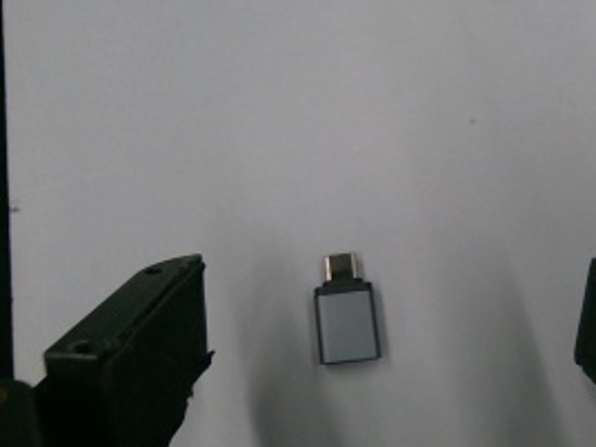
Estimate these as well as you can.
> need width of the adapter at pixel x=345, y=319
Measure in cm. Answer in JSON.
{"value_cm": 1.3}
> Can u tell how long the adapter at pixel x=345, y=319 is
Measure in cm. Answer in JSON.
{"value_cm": 2.6}
